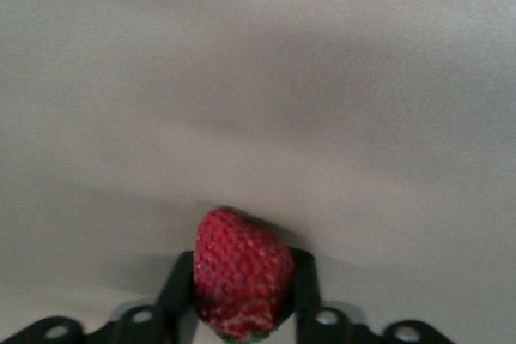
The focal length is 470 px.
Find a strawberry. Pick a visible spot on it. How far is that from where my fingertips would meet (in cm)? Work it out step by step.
Where the fingertips would meet: at (249, 282), depth ~ 16.4 cm
Strawberry: at (242, 273), depth ~ 13.0 cm
Ahead = object depth - fingertip depth = 13.0 - 16.4 = -3.4 cm
Right of the fingertips ~ 0.0 cm
Down from the fingertips ~ -1.5 cm
Distance = sqrt(ahead**2 + right**2 + down**2) = sqrt((-3.4)**2 + 0.0**2 + (-1.5)**2) = 3.7 cm
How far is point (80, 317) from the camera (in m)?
0.160
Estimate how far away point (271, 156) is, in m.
0.142
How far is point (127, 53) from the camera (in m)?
0.132
